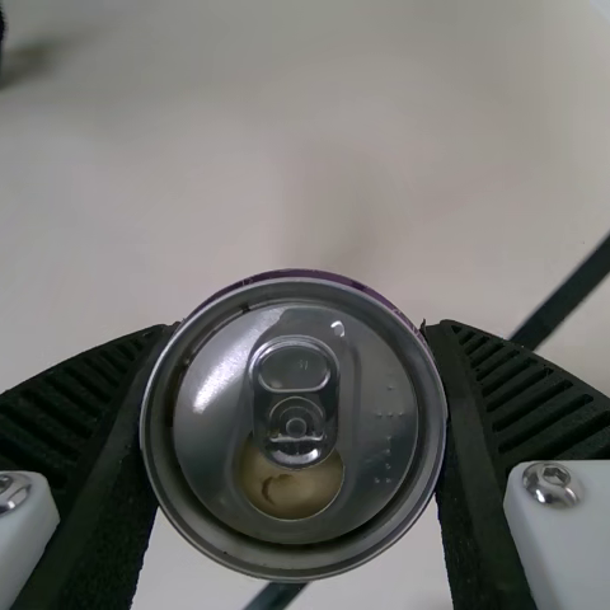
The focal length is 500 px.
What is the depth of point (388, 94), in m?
0.324
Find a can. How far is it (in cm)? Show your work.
Location: (294, 418)
Opposite edges: (242, 281), (344, 570)
Size in pixels = sqrt((344 - 242)^2 + (570 - 281)^2) = 306 px
Actual size ≈ 5.4 cm
Distance = focal length * actual size / size in pixels = 500 * 5.4 / 306 = 8.8 cm
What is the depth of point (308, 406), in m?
0.084
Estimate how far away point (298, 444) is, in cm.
8.4
